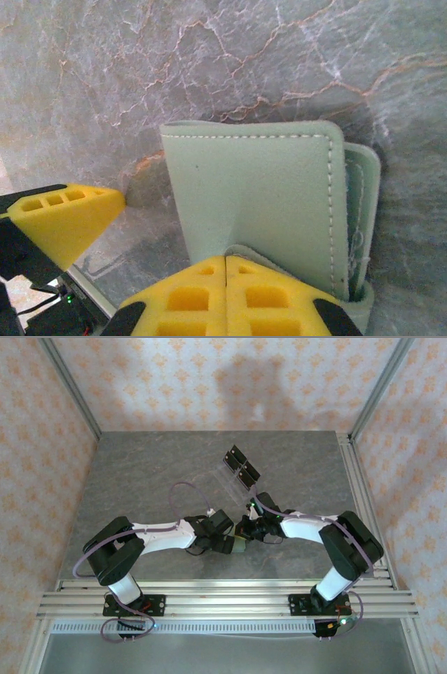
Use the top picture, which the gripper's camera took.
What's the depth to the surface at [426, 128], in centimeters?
6.3
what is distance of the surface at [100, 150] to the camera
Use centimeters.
19.4
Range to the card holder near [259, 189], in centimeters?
7.7
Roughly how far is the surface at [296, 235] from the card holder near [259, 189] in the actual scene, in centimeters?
1.6
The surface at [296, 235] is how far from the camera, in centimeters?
7.4
